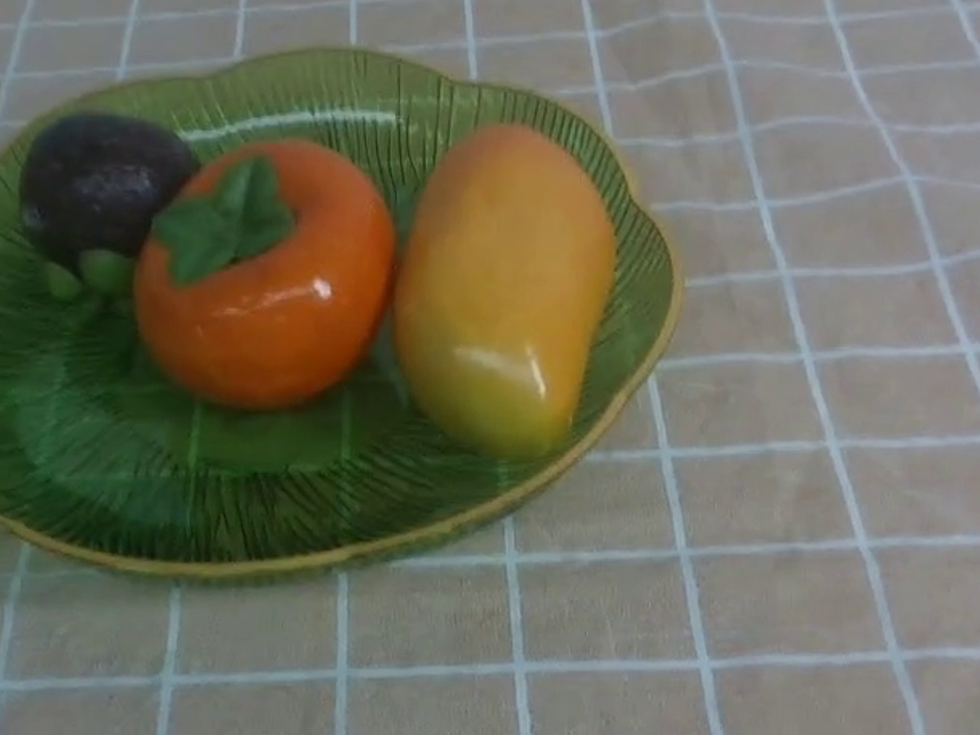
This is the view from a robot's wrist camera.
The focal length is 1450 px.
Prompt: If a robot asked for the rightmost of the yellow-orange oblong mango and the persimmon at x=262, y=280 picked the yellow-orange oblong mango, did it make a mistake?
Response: No

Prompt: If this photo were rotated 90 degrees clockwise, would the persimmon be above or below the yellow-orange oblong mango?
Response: Above

